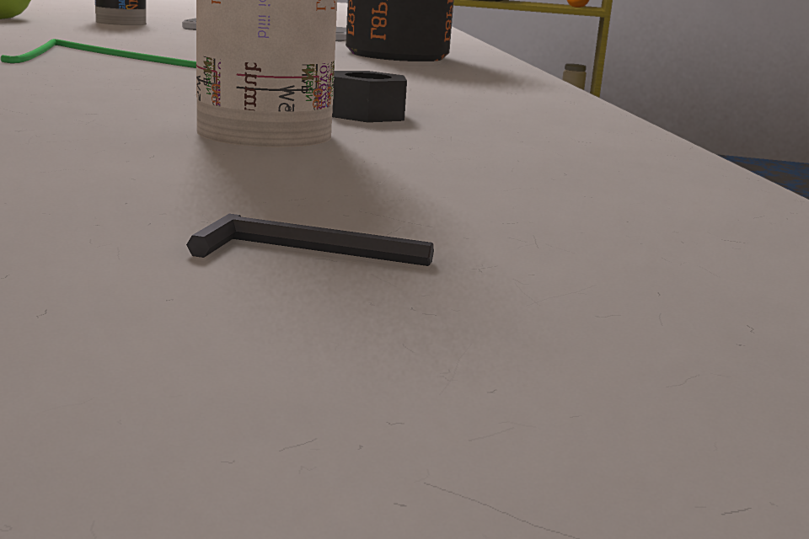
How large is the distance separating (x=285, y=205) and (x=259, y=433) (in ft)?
0.50

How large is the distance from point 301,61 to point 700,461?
10.59 inches

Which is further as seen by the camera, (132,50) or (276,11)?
(132,50)

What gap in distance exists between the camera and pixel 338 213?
0.30 meters

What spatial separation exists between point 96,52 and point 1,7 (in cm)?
24.3

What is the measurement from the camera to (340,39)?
2.876 feet

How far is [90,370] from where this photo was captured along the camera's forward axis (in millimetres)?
177

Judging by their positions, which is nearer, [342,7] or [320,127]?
[320,127]

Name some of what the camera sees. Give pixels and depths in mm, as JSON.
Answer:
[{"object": "nut", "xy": [369, 96], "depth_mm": 457}]

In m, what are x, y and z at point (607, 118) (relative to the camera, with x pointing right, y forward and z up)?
(0.116, 0.530, 0.087)

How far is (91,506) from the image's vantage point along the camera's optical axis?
13.5 cm

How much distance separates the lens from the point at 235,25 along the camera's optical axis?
0.37 meters

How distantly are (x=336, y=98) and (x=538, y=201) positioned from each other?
17.0 centimetres

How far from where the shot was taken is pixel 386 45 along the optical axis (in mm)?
741

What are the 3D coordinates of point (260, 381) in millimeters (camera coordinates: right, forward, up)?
(-28, 178, -21)

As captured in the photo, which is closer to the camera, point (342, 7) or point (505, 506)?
point (505, 506)

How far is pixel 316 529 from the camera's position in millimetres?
133

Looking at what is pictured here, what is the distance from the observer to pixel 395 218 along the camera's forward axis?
295mm
